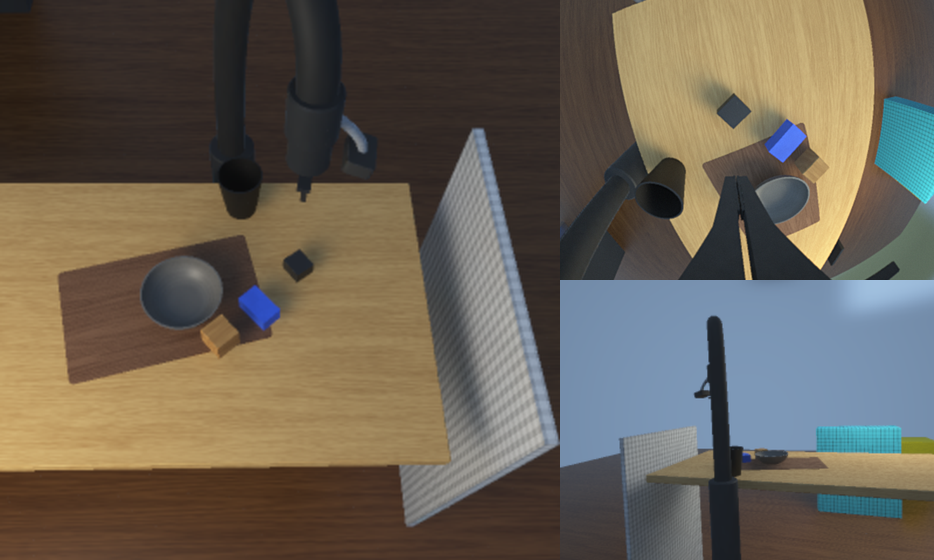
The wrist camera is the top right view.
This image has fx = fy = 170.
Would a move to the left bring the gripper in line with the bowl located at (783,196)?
No
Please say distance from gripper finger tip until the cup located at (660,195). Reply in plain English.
About 0.240 m.
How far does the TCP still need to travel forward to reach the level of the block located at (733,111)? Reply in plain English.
About 0.167 m, forward only.
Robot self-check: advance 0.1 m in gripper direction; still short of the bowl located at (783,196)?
Yes
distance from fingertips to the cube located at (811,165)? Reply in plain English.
About 0.235 m.
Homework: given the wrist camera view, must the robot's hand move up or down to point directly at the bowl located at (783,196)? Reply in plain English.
Head down to aim at the bowl located at (783,196).
